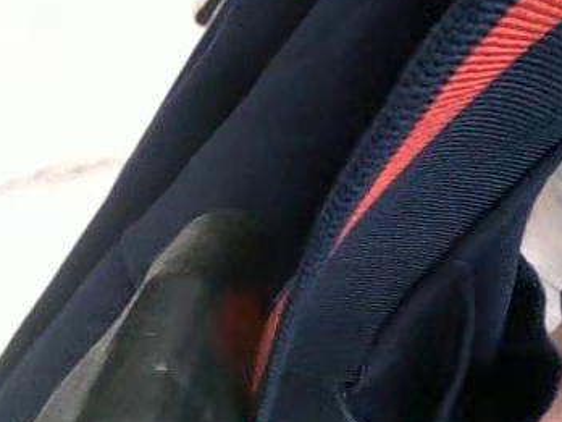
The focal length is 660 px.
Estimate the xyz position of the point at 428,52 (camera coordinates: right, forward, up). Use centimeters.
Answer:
(1.4, 5.9, 1.5)

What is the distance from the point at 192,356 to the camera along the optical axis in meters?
0.068

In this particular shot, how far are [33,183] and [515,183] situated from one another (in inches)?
33.90

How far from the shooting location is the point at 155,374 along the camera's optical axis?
6.4cm

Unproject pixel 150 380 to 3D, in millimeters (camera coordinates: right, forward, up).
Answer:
(-12, 64, -16)

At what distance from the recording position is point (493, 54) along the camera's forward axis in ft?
0.203

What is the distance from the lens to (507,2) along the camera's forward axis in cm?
5.8

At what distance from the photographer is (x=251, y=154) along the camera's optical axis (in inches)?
4.15

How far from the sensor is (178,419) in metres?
0.063

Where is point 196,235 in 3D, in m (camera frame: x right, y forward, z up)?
(-0.010, 0.085, -0.003)

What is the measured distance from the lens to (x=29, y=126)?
3.009ft

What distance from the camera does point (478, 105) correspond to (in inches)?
2.72

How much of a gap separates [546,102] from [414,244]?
0.028m

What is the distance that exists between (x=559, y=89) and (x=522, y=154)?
0.011 meters

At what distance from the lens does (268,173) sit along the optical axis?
0.340ft
